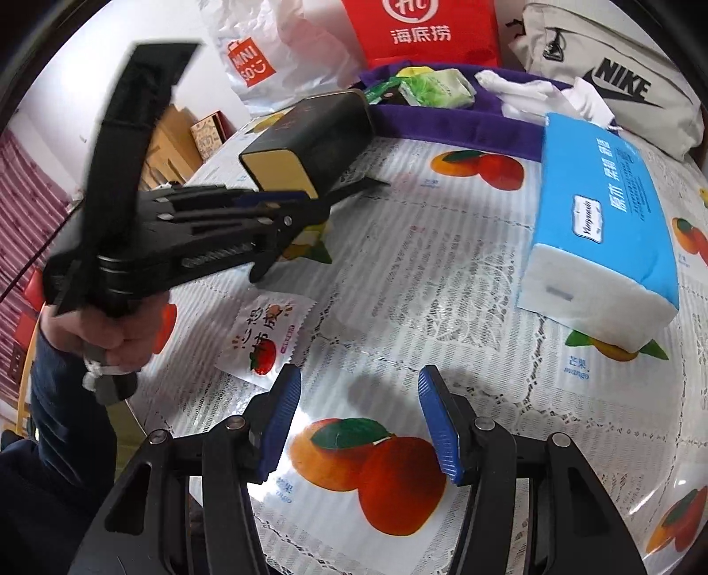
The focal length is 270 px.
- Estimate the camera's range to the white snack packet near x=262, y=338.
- 6.6 inches
